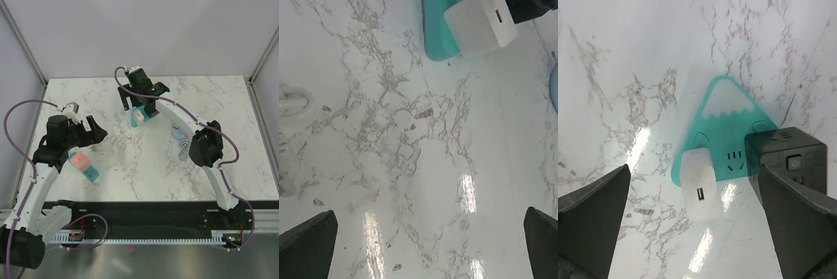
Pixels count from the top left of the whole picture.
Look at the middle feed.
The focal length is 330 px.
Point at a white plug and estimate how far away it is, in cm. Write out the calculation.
Pixel: (478, 20)
Edges: (453, 35), (508, 11)
Span in pixels = √((508 - 453)² + (35 - 11)²) = 60 px
True span ≈ 6.0 cm
Distance = focal length × true span / span in pixels = 330 × 6.0 / 60 = 33.0 cm
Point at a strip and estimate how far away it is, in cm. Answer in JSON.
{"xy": [441, 26], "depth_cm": 33.8}
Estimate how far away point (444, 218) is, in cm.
37.0
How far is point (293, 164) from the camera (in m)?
0.278
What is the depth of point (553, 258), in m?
0.114
